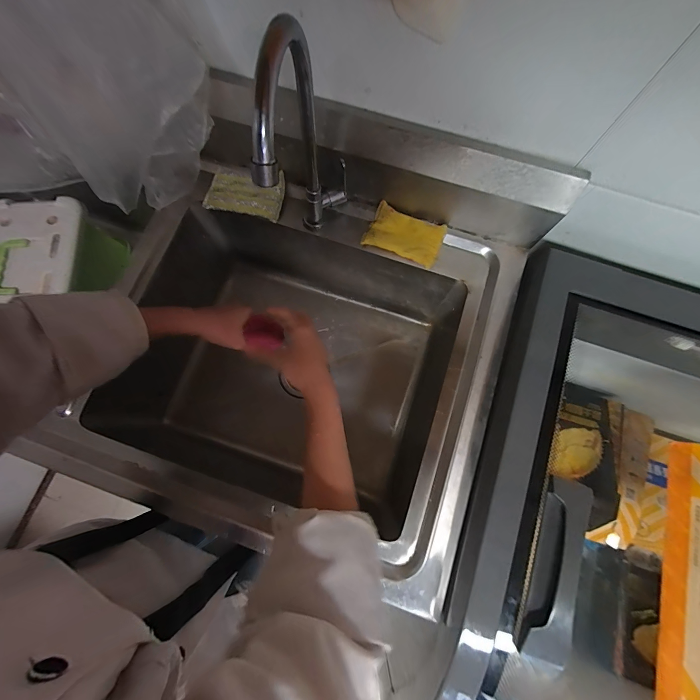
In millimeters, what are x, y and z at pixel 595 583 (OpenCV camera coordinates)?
(643, 612, 826)

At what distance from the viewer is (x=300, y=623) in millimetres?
221

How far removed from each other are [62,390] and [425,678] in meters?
0.56

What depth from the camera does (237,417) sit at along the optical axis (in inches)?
28.17

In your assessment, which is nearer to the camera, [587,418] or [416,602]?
[416,602]

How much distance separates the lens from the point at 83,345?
0.33 m

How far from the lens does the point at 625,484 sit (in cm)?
73.6

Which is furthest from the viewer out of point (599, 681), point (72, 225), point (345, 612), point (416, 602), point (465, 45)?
point (599, 681)

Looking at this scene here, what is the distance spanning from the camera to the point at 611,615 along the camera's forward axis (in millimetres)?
774

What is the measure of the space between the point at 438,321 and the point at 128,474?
1.948 feet

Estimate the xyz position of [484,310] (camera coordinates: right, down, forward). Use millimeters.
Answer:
(215, -63, 502)

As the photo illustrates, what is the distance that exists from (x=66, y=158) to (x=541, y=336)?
2.156ft

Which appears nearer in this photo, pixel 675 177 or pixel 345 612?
pixel 345 612

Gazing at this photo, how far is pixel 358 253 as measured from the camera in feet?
1.84

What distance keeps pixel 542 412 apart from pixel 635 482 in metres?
0.57

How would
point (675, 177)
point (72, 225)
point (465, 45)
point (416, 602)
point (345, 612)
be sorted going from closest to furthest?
point (345, 612) → point (465, 45) → point (416, 602) → point (675, 177) → point (72, 225)

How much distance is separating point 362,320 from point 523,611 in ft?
1.81

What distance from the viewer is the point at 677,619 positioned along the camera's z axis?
34.1 centimetres

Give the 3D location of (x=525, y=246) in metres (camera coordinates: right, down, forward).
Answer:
(0.282, -0.166, 0.506)

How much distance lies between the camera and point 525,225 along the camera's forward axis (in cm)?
48.6

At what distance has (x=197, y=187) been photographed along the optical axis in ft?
1.86

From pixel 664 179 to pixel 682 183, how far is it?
0.03 m

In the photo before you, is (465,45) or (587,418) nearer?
(465,45)
